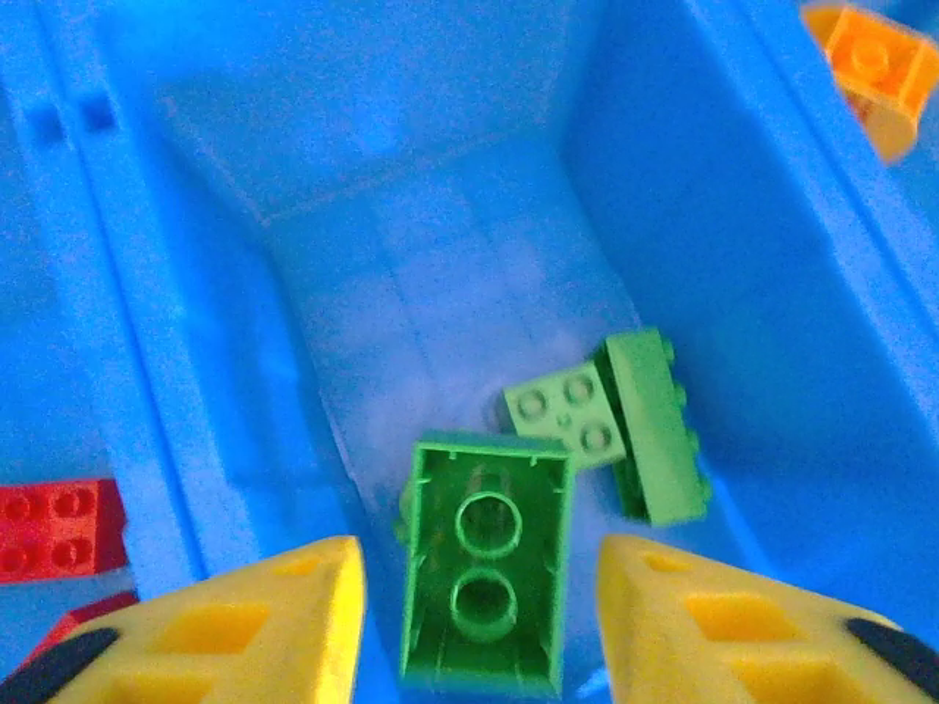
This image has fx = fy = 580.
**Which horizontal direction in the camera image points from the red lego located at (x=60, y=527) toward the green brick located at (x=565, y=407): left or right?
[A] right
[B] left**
A

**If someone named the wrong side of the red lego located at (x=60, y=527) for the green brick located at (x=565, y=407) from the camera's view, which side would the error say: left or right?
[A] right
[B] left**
B

